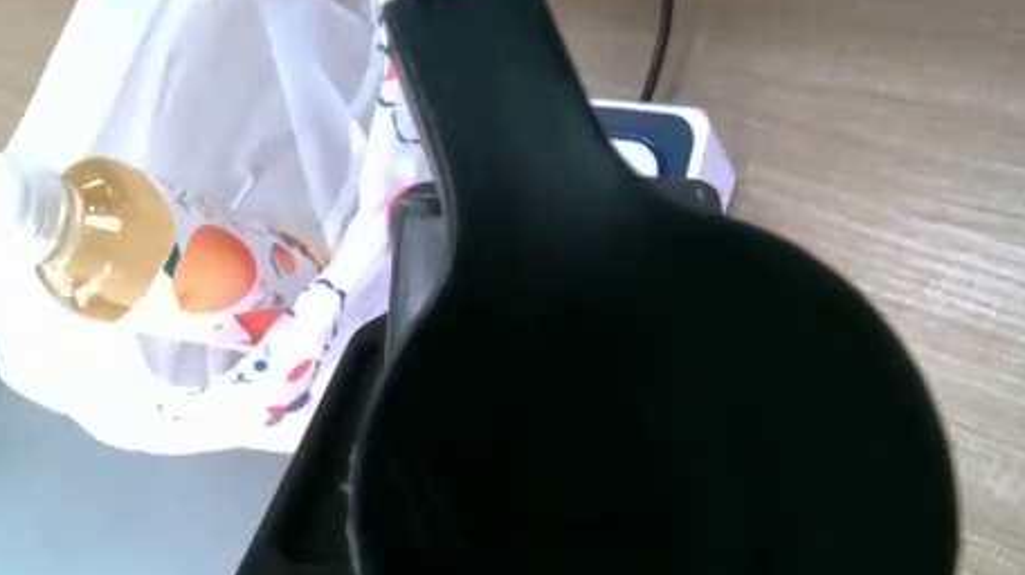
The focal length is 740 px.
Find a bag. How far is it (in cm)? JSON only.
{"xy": [223, 108], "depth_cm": 43.3}
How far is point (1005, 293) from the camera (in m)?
0.26
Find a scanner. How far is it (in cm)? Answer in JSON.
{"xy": [677, 144], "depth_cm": 25.4}
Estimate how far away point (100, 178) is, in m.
0.28
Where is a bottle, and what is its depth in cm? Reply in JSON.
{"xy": [97, 230], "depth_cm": 27.5}
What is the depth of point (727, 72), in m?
0.32
